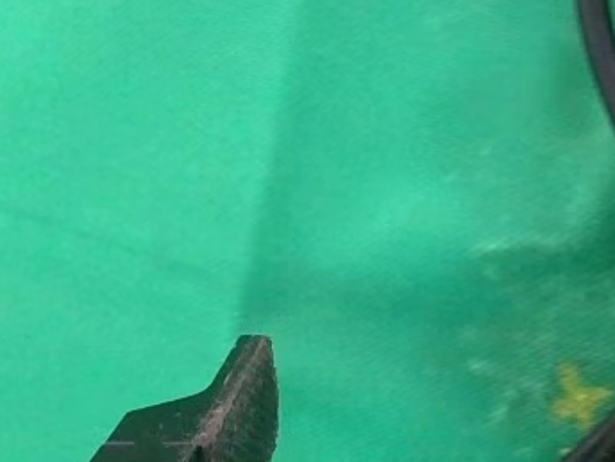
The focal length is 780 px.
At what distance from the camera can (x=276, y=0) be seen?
17.3cm

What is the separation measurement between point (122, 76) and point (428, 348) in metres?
0.09

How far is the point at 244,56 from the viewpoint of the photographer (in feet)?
0.58

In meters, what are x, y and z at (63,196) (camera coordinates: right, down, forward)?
(-0.053, -0.007, 0.193)

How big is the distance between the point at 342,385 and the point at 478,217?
4.8 cm

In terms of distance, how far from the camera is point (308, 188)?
171mm

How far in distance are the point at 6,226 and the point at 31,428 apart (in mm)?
48

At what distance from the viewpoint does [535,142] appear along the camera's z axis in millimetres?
154

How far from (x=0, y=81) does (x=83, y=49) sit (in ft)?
0.07

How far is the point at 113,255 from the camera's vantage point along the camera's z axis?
190 mm

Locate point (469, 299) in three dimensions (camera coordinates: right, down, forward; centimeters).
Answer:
(3.4, 1.4, 16.0)

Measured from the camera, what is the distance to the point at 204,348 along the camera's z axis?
18.3 cm

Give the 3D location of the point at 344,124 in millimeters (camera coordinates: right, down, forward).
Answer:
(8, -22, 169)

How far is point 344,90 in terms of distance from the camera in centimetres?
16.8

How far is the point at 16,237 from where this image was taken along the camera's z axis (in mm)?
198

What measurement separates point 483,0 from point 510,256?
0.05 m

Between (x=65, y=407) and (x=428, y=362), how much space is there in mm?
89

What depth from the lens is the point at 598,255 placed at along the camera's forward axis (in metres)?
0.15
